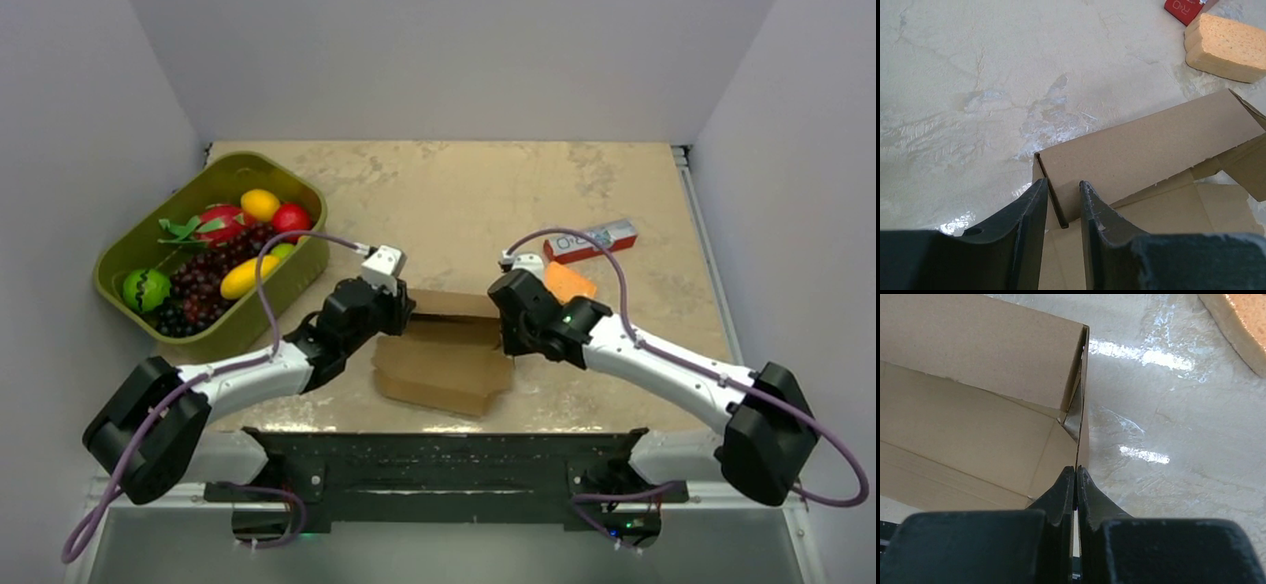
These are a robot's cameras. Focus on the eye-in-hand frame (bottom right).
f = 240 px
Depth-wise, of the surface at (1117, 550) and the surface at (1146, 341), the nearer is the surface at (1117, 550).
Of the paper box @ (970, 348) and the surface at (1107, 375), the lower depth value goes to the paper box @ (970, 348).
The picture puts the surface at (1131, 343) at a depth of 21.0 centimetres.
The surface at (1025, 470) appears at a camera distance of 24.3 centimetres.
